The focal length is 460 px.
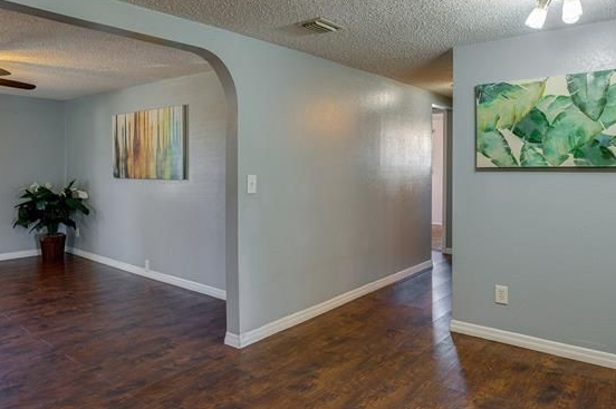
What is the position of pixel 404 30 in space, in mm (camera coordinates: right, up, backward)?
(655, 1231, -3231)

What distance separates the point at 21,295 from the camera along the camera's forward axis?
174 inches

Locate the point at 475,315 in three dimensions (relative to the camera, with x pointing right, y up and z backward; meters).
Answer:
(1.25, -0.84, -3.79)

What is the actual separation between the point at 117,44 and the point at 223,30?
971 mm

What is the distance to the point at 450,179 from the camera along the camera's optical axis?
24.2ft

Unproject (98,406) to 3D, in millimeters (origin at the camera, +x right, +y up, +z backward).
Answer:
(-1172, -1112, -2494)

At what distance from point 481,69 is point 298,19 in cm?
153

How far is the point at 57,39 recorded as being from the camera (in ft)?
10.7

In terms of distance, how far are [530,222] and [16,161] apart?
248 inches

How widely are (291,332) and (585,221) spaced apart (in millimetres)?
2218

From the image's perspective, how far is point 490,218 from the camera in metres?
3.66

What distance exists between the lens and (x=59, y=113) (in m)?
6.47

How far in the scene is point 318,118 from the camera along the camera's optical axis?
160 inches

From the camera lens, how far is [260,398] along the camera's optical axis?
2683 millimetres

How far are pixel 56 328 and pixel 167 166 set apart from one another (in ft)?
6.80

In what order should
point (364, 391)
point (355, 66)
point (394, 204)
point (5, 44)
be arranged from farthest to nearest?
point (394, 204)
point (355, 66)
point (5, 44)
point (364, 391)

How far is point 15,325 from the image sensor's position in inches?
141

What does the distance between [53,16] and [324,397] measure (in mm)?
2573

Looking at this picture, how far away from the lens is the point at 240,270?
11.1 ft

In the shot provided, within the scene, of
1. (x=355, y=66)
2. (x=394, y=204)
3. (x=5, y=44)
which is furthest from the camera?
(x=394, y=204)

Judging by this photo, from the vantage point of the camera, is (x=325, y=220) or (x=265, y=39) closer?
(x=265, y=39)

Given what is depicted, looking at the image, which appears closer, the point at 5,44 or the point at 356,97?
the point at 5,44
